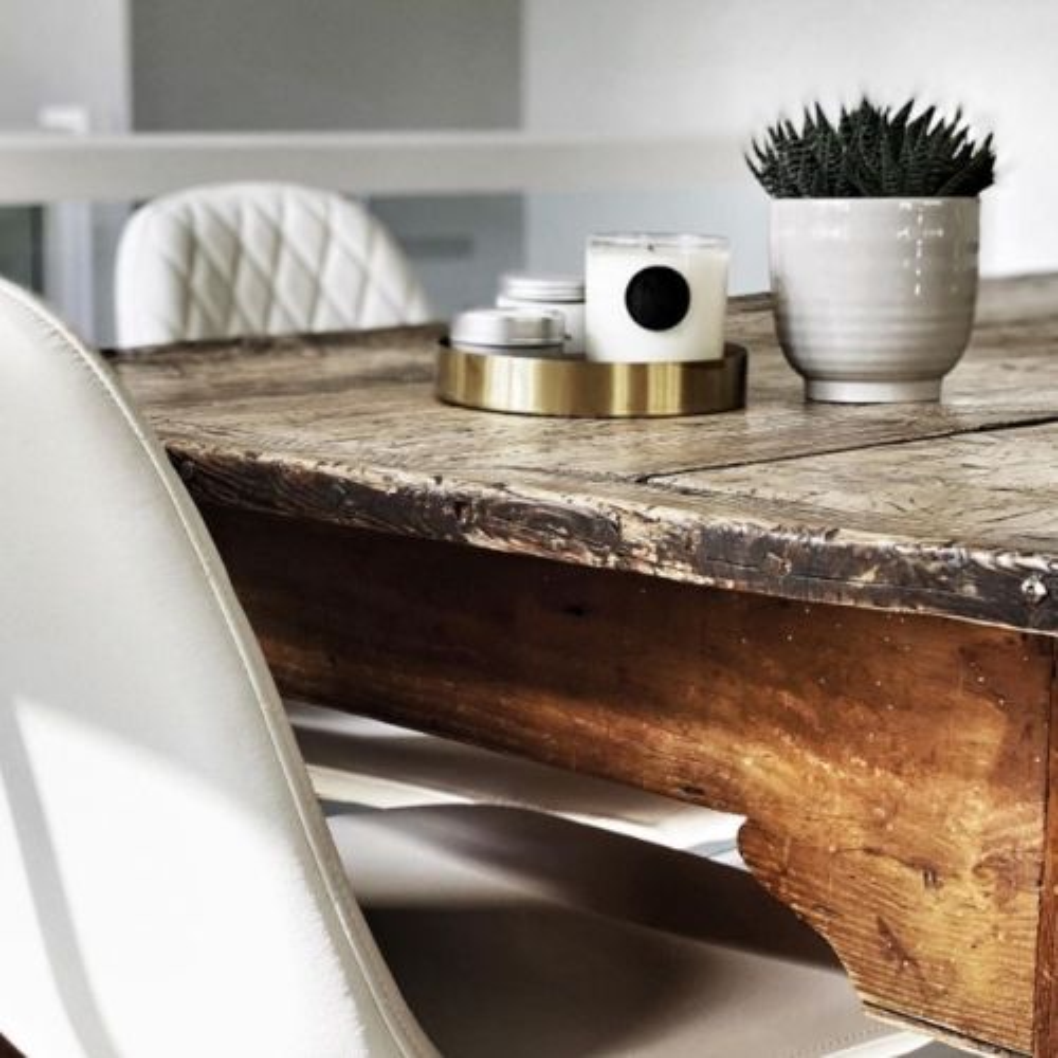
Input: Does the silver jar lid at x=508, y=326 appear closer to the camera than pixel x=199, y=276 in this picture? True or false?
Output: True.
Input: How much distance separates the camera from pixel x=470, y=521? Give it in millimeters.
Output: 1748 millimeters.
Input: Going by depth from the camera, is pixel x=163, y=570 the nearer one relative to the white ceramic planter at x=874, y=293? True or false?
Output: True.
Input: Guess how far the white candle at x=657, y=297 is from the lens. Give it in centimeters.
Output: 205.2 centimeters.
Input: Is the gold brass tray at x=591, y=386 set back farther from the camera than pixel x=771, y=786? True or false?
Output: True.
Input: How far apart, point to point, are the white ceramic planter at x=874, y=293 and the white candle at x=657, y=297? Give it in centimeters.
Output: 12.9 centimeters.
